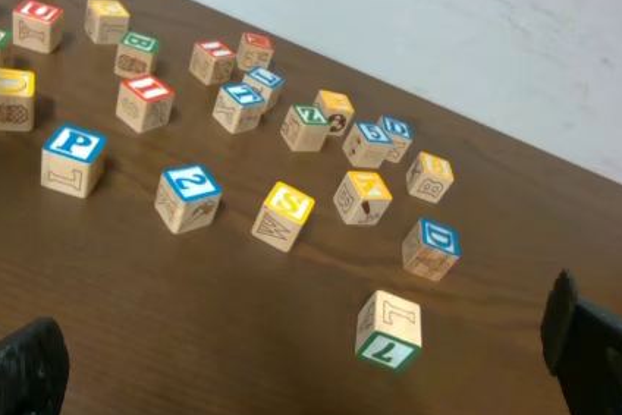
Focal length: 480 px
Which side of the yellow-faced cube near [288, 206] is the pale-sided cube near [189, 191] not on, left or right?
right
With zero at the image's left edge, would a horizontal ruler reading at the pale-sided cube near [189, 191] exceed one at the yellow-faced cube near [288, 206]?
no
